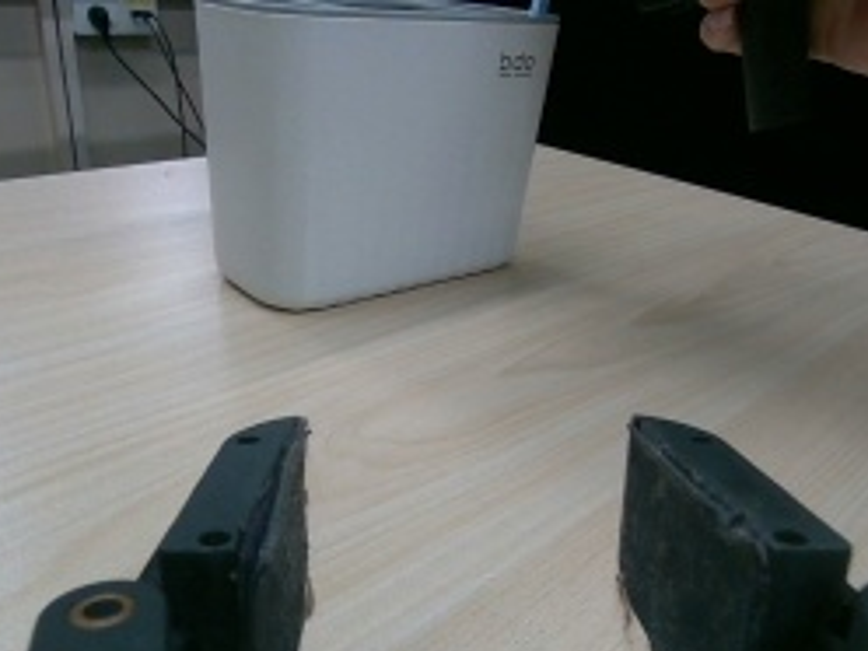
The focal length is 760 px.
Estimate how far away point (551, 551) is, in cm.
19.9
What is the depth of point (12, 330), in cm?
28.1
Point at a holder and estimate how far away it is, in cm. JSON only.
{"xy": [372, 148], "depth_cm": 29.1}
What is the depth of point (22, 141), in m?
1.518
